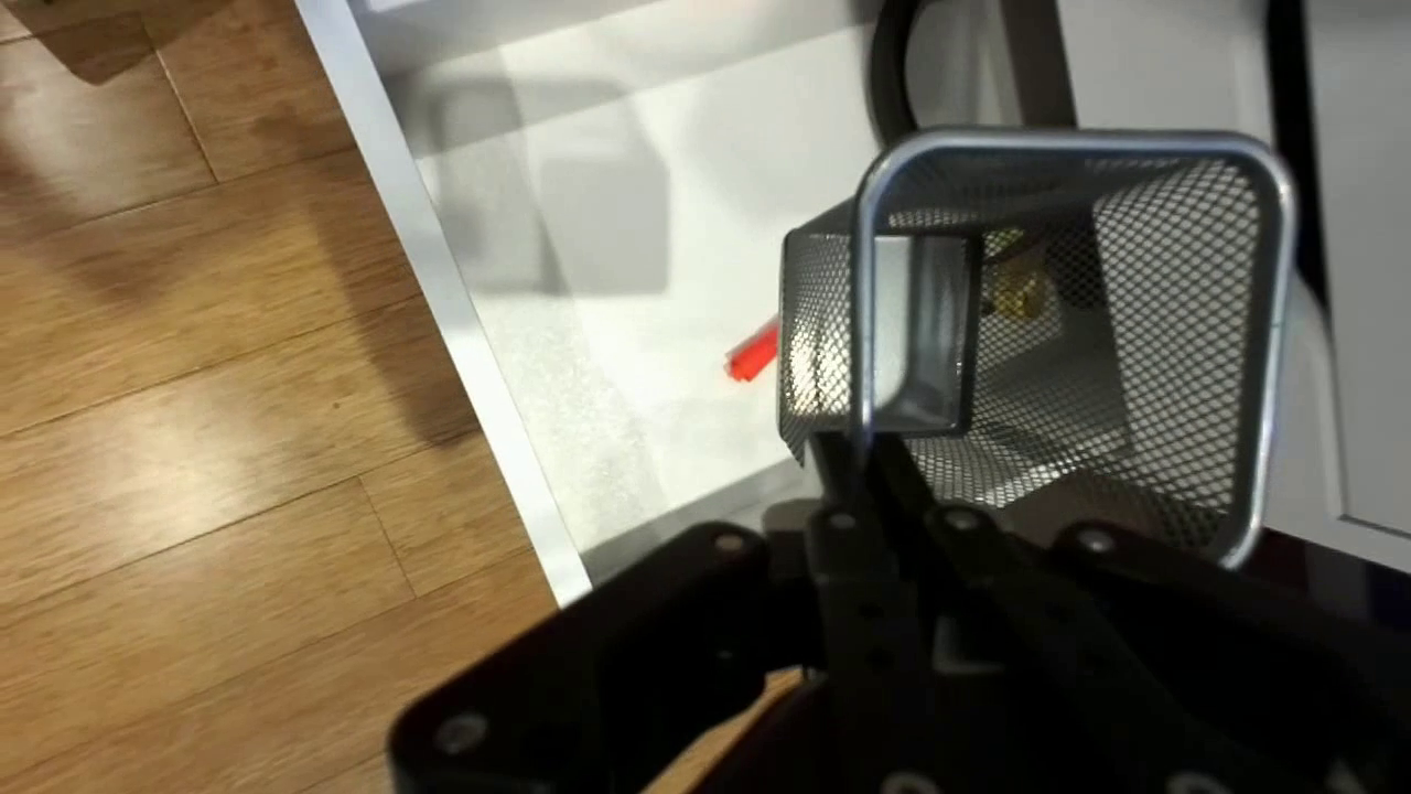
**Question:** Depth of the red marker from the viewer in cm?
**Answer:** 49.3 centimeters.

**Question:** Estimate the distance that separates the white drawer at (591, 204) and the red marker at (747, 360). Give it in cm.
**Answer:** 13.0 centimeters.

